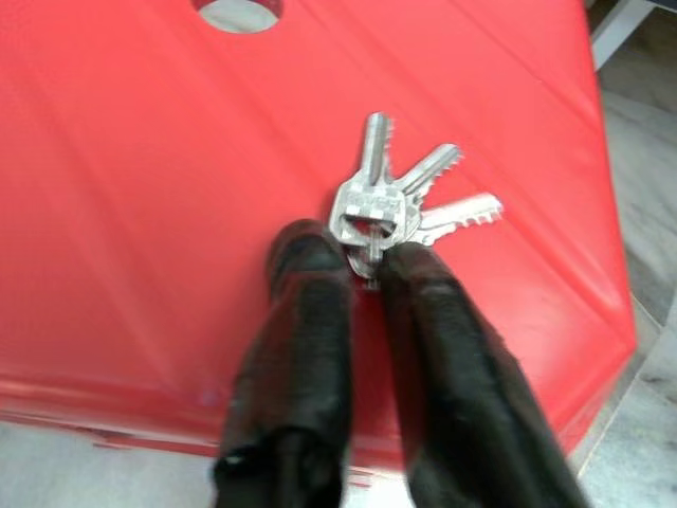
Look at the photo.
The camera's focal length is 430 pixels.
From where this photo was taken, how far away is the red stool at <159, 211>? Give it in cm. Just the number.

10.1

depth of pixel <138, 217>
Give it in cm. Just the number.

10.0

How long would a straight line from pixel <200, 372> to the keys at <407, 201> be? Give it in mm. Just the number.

70

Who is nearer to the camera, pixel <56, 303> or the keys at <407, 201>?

pixel <56, 303>

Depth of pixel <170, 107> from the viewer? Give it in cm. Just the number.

11.1

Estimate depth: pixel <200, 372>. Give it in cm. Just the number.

9.9

